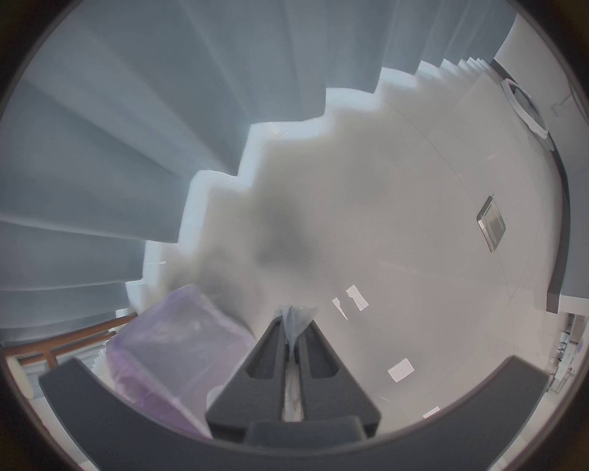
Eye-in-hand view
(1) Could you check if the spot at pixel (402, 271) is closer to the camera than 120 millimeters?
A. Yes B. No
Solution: B
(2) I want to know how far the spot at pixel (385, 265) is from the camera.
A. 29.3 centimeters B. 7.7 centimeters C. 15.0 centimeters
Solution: A
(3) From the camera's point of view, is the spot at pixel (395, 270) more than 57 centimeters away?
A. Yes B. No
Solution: B
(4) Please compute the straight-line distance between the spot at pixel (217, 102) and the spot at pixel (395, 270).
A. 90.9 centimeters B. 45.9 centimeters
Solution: B
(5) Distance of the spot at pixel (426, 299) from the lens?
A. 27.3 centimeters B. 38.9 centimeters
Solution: A
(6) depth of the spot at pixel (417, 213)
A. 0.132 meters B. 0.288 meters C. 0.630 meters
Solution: B
